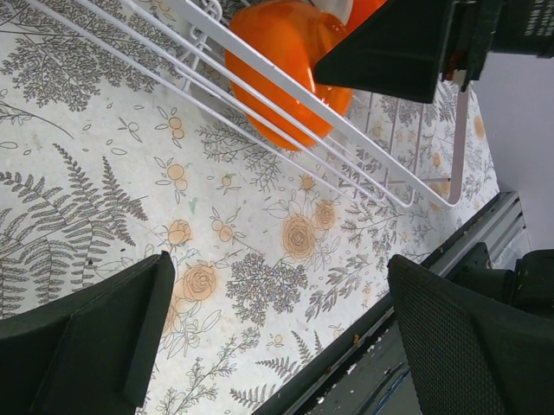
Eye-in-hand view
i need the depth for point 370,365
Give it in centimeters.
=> 38.4 centimeters.
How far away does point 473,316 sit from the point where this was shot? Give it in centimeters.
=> 8.1 centimeters.
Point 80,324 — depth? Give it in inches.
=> 3.3 inches.
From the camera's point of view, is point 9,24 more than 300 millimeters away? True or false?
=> False.
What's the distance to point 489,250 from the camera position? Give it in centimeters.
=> 60.0 centimeters.
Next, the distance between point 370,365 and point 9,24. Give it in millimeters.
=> 406 millimeters.
